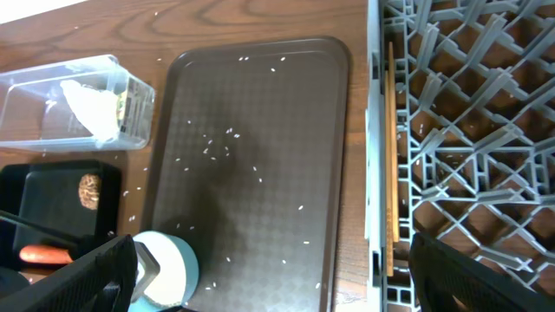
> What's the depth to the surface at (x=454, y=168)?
12.1 inches.
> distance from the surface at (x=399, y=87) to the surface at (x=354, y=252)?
8.1 inches.
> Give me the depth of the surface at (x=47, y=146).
18.0 inches.
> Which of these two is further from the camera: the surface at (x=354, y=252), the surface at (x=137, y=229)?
The surface at (x=137, y=229).
